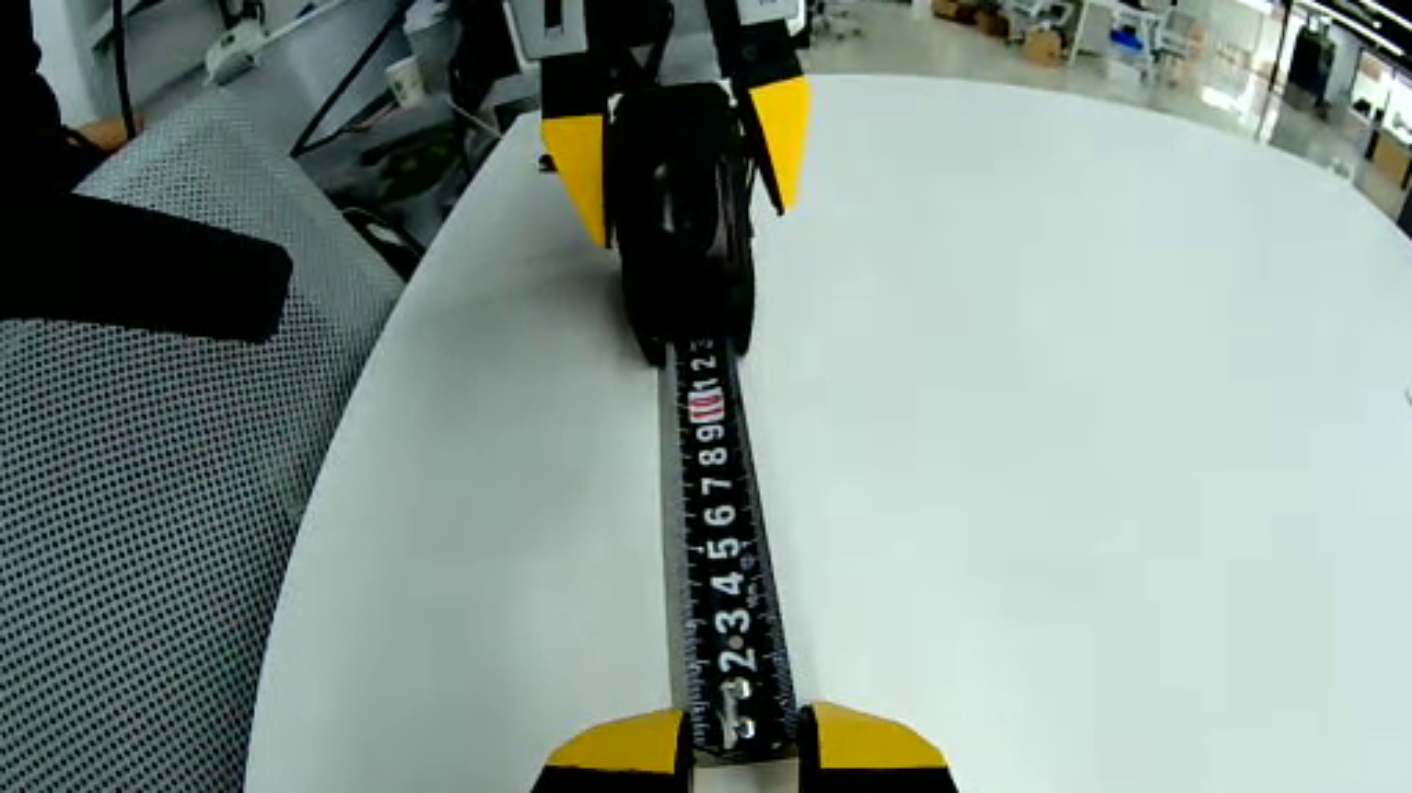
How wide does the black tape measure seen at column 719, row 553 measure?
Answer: 1 inch.
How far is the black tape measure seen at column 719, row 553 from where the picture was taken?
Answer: 6 inches.
